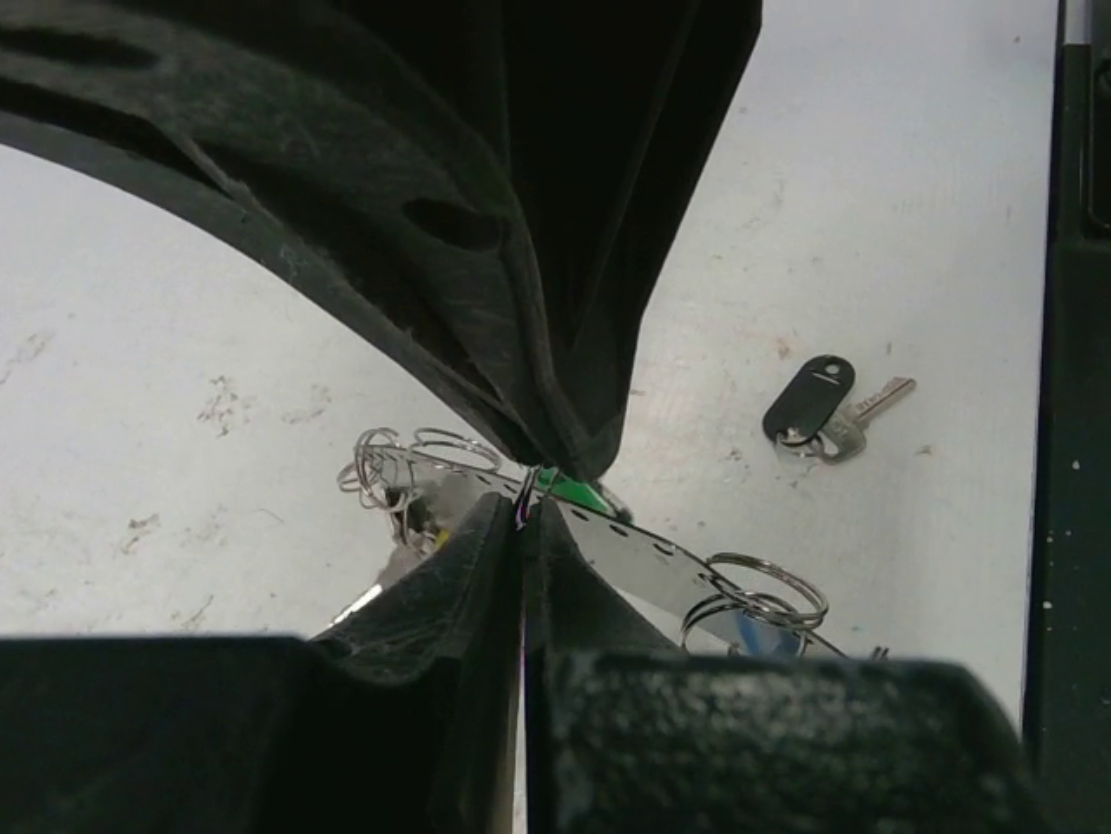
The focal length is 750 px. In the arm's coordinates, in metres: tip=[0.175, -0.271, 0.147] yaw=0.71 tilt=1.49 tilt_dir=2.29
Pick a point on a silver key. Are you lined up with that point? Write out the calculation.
Silver key: at (841, 443)
Spot straight below the gripper: (603, 695)
Gap right in the image: about 0.097 m
Gap up in the image: about 0.091 m
Image right, in the arm's axes = (cos(yaw), sin(yaw)) = (cos(0.71), sin(0.71)) = (0.758, 0.652)
Image up, in the arm's axes = (-sin(yaw), cos(yaw)) = (-0.652, 0.758)
Move = gap right * image right + gap up * image up = 0.097 * (0.758, 0.652) + 0.091 * (-0.652, 0.758) = (0.014, 0.132) m
Goal = tip + move = (0.175, -0.271) + (0.014, 0.132) = (0.189, -0.139) m
Length of the move = sqrt(0.014^2 + 0.132^2) = 0.133 m
Lined up (within 0.02 m)? 0.133 >= 0.02, so no
